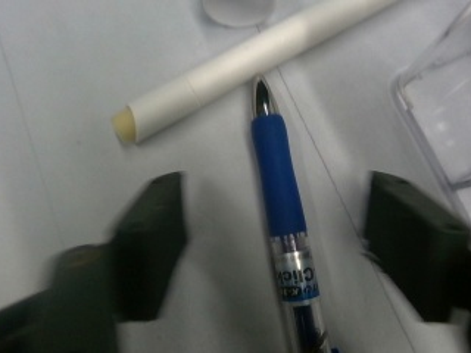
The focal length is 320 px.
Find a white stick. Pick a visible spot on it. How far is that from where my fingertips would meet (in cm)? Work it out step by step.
Where the fingertips would meet: at (272, 194), depth: about 11.2 cm
White stick: at (252, 56), depth: about 11.3 cm
Forward = object depth - fingertip depth = 11.3 - 11.2 = 0.1 cm
Right of the fingertips: about -0.7 cm
Down from the fingertips: about -4.9 cm
Distance = sqrt(forward^2 + right^2 + down^2) = sqrt(0.1^2 + (-0.7)^2 + (-4.9)^2) = 5.0 cm
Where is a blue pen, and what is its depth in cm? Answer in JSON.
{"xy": [281, 199], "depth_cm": 9.9}
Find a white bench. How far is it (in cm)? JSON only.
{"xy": [46, 88], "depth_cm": 11.7}
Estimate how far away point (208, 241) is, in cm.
10.7
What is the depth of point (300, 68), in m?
0.117
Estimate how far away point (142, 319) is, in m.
0.066
